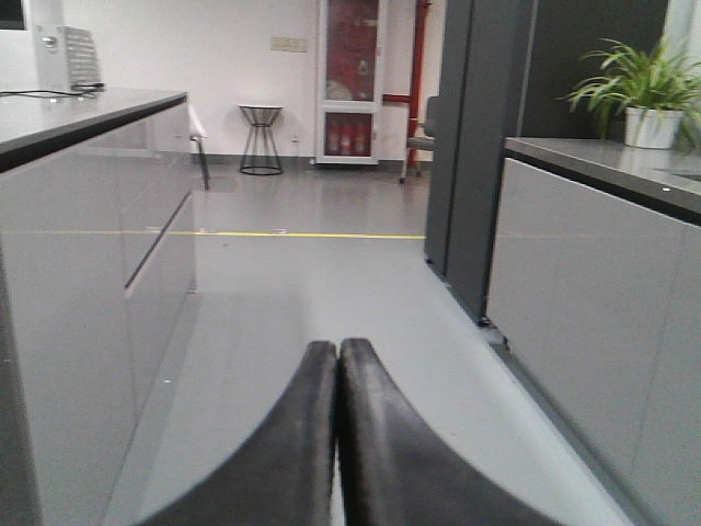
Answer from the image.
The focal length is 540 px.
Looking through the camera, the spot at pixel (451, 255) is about 2.73 m away.
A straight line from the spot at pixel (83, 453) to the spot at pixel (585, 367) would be 1.31 m long.
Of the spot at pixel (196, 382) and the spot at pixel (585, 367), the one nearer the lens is the spot at pixel (585, 367).
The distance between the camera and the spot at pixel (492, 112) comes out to 2.25 m.
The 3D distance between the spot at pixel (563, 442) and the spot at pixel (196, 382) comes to 1.18 m.
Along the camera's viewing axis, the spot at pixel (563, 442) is 1.64 m out.
